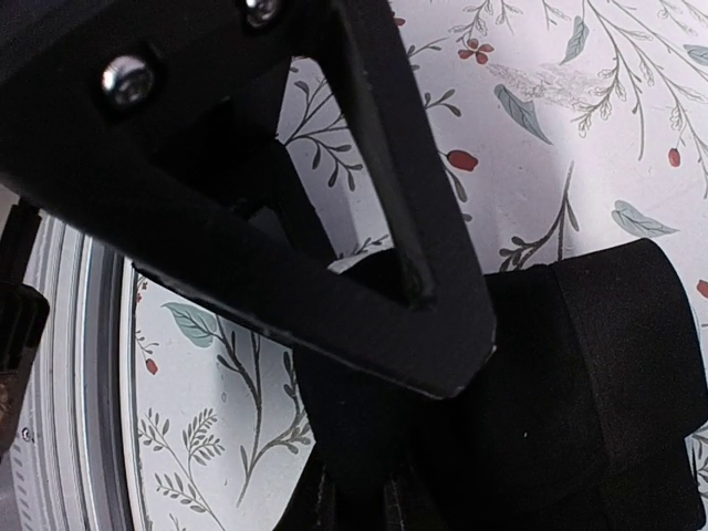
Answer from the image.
What depth does the camera see the point at 553,177 at? Tell me briefly. 11.5 centimeters, roughly.
Between the point at 247,507 and the point at 111,485, what's closest to the camera? Tell me briefly. Going with the point at 247,507.
Depth-wise, how much farther is the point at 485,24 than the point at 370,467? Tell me briefly. Something like 6.2 centimeters.
